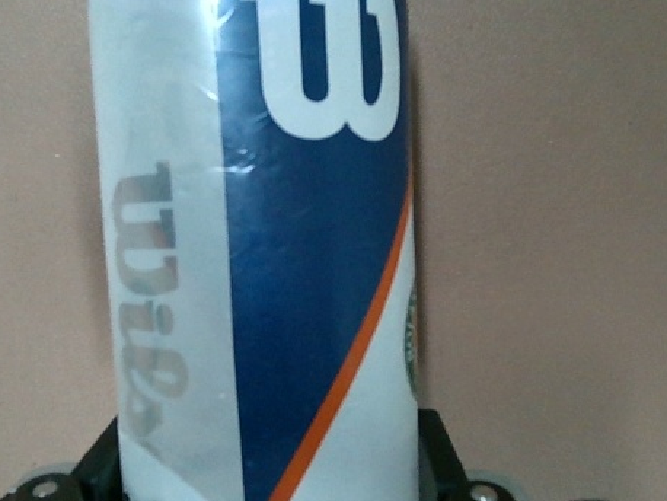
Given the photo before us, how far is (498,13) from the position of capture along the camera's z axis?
0.172m

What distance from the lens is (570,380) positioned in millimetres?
182

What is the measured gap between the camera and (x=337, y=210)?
0.350 ft

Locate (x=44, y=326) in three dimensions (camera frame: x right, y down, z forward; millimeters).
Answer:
(-93, 25, 179)

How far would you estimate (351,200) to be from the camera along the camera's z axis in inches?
4.26

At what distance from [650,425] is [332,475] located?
0.126m

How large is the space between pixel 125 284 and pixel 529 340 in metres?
0.126

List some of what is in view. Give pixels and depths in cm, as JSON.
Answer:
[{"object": "can", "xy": [261, 232], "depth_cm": 10.3}]

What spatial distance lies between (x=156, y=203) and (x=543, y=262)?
0.408ft

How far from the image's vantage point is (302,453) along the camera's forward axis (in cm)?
10.8

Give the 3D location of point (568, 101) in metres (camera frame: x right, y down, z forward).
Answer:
(0.073, -0.046, 0.175)

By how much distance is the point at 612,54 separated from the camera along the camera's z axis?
17.4cm

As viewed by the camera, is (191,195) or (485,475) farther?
(485,475)

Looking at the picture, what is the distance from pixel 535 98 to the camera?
0.573 feet

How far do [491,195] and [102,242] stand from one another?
12.3 centimetres

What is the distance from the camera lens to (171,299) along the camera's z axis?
10.6 centimetres

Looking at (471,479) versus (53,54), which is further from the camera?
(53,54)

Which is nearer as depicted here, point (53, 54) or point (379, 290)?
point (379, 290)
